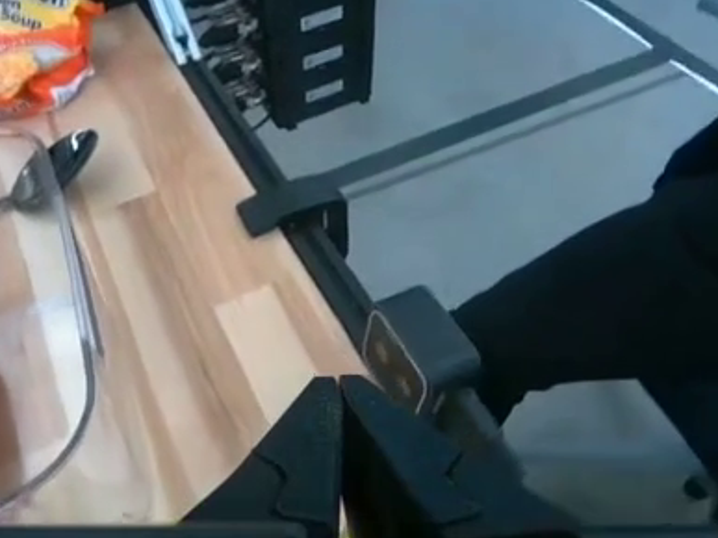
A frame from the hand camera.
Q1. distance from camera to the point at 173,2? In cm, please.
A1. about 44.4 centimetres

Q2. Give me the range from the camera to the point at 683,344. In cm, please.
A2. about 57.3 centimetres

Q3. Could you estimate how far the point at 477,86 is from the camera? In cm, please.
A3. about 171.3 centimetres

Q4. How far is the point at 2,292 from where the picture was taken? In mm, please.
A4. about 319 millimetres

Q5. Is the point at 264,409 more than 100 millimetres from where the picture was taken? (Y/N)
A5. Y

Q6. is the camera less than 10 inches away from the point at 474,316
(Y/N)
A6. N

